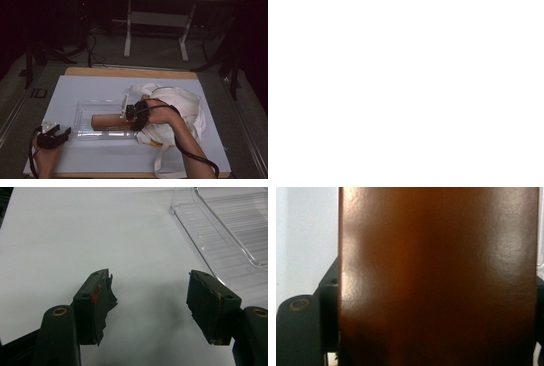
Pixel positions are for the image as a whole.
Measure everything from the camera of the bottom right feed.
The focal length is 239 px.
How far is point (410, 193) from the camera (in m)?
0.067
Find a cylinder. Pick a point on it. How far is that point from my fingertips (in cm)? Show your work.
Where the fingertips would meet: at (416, 265), depth ~ 11.2 cm
Cylinder: at (437, 252), depth ~ 6.8 cm
Forward = object depth - fingertip depth = 6.8 - 11.2 = -4.4 cm
Right of the fingertips ~ 0.2 cm
Down from the fingertips ~ -0.6 cm
Straight-line distance = sqrt(forward**2 + right**2 + down**2) = sqrt((-4.4)**2 + 0.2**2 + (-0.6)**2) = 4.4 cm
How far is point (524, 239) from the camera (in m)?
0.067
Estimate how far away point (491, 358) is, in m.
0.071
